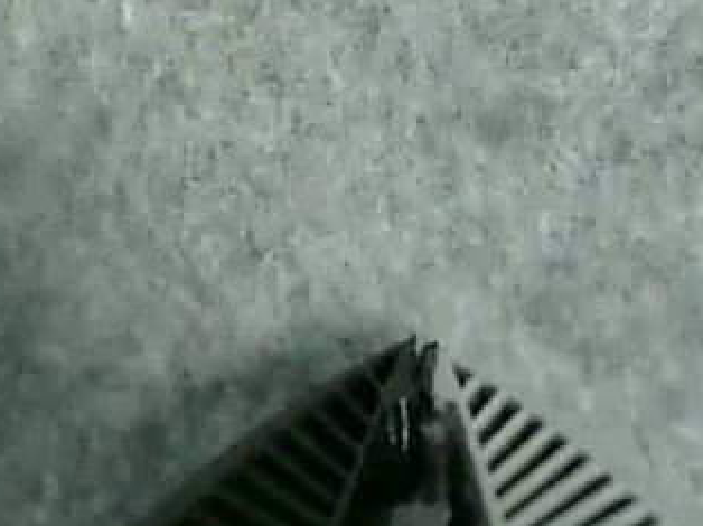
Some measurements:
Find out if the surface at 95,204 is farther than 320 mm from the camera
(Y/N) N
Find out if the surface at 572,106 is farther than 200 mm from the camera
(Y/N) N
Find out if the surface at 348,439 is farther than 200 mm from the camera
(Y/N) N
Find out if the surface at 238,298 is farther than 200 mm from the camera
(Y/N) N
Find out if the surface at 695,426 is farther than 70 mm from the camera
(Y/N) Y
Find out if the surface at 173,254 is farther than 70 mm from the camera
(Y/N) Y
